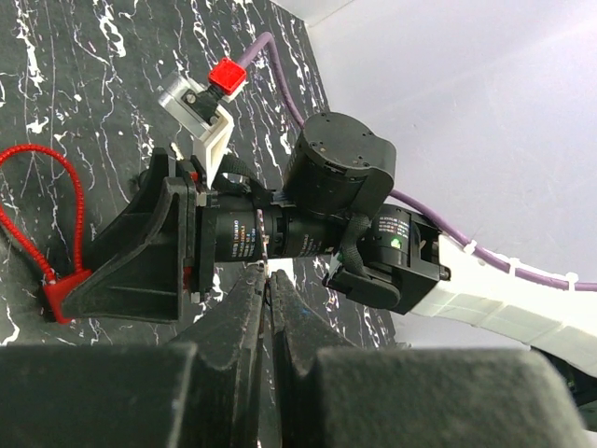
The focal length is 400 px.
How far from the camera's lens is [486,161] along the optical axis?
787 mm

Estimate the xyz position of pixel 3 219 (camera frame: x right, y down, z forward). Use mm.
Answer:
(-211, -3, 273)

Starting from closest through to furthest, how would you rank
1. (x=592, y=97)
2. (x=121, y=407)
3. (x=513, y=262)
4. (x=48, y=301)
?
(x=121, y=407) → (x=48, y=301) → (x=513, y=262) → (x=592, y=97)

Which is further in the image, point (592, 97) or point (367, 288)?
point (592, 97)

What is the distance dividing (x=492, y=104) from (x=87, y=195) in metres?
0.720

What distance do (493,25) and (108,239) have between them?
0.769 metres

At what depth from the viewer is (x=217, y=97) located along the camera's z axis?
0.833 feet

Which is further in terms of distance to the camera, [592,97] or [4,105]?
[592,97]

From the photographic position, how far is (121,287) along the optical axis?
262mm

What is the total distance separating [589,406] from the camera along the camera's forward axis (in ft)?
1.169

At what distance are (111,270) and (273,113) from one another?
1.528 feet

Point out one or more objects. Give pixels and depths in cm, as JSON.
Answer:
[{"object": "white bracket", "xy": [213, 147], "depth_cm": 26.3}]

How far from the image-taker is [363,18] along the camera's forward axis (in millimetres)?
856

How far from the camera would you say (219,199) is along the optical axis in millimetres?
284

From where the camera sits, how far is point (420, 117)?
83.0cm

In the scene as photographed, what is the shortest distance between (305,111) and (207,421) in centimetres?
76.3

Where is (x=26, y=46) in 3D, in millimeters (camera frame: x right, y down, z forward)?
(-231, -151, 326)

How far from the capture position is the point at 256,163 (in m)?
0.578
